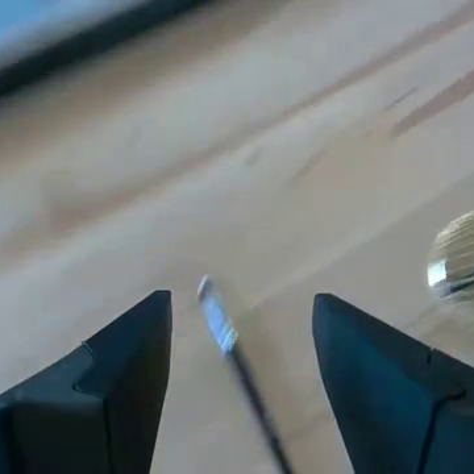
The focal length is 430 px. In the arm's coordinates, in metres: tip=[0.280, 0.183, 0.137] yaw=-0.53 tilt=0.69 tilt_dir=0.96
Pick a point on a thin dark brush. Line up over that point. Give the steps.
Thin dark brush: pixel (235, 356)
Going straight down, the gripper lands at: (215, 355)
Error right in the picture ≈ 0.012 m
Error up in the picture ≈ 0.000 m
Picture right, in the arm's axes = (cos(yaw), sin(yaw)) = (cos(-0.53), sin(-0.53)) = (0.863, -0.506)
Picture up, in the arm's axes = (-sin(yaw), cos(yaw)) = (0.506, 0.863)
Move = error right × picture right + error up × picture up = 0.012 × (0.863, -0.506) + 0.000 × (0.506, 0.863) = (0.010, -0.006) m
Goal = tip + move = (0.280, 0.183) + (0.010, -0.006) = (0.290, 0.177) m
Distance to move = √(0.010² + (-0.006)²) = 0.012 m
Lined up before moving (within 0.02 m)? 0.012 < 0.02, so yes
